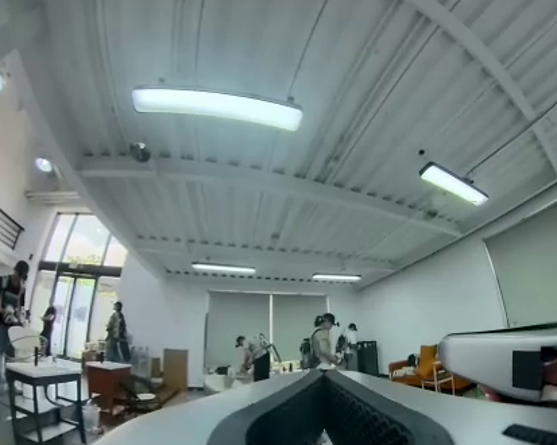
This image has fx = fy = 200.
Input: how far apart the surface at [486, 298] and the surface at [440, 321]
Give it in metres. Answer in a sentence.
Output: Measured point to point, the surface at [486, 298] and the surface at [440, 321] are 1.09m apart.
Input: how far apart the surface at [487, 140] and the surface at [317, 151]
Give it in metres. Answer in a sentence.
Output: Measured point to point, the surface at [487, 140] and the surface at [317, 151] are 1.88m apart.
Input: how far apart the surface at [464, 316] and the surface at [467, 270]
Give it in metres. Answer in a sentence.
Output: Measured point to point, the surface at [464, 316] and the surface at [467, 270] are 0.91m apart.
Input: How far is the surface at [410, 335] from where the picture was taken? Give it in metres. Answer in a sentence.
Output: The image puts the surface at [410, 335] at a depth of 3.52m.
